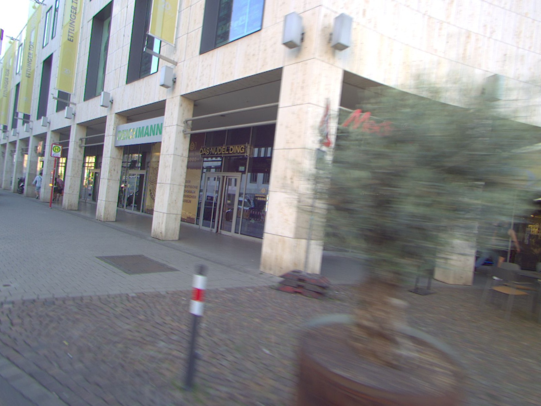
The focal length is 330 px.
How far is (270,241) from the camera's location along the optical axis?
6.98 meters

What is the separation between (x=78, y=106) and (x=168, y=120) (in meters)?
9.49

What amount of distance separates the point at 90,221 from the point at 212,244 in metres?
6.25

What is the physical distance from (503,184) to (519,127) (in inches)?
9.7

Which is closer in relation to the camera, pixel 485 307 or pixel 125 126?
pixel 485 307

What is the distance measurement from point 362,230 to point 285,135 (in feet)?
17.9

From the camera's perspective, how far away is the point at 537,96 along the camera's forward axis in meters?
1.37

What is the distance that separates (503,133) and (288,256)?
536 cm

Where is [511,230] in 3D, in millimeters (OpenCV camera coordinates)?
(953, 107, 1315)

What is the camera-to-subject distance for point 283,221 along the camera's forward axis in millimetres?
6790

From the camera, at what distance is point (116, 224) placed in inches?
520

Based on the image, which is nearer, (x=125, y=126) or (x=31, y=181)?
(x=125, y=126)

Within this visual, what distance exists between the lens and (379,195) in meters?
1.67

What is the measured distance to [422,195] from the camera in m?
1.57

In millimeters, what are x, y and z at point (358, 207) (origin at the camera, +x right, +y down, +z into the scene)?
(404, 21, 1530)

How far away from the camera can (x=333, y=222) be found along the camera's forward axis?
2002 millimetres

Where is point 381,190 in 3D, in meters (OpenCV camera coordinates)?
(0.58, -0.06, 1.76)

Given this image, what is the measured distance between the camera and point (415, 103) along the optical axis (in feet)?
4.48

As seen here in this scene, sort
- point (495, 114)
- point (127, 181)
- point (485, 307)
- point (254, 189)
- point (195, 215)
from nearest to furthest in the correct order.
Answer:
point (495, 114), point (485, 307), point (195, 215), point (127, 181), point (254, 189)

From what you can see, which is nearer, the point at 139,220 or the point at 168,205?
the point at 168,205

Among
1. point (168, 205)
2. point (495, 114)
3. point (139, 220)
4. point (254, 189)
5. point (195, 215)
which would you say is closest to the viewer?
point (495, 114)

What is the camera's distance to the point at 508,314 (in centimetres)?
558

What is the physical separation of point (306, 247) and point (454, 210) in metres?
5.27
